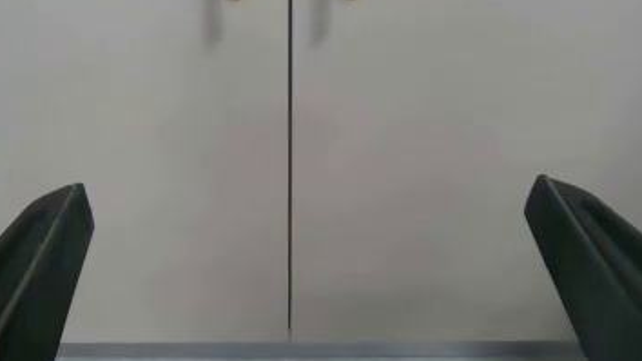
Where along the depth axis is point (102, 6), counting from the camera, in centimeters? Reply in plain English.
Somewhere near 40.9 centimetres.

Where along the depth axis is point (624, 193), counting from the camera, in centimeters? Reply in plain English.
Somewhere near 57.0 centimetres.

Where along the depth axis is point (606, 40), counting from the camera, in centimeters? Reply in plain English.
Somewhere near 46.8 centimetres.

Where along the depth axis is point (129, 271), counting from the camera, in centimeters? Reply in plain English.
Somewhere near 58.0 centimetres.

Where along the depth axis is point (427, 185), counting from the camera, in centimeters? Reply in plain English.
Somewhere near 54.3 centimetres.

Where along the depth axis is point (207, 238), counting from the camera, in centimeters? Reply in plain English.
Somewhere near 56.0 centimetres.

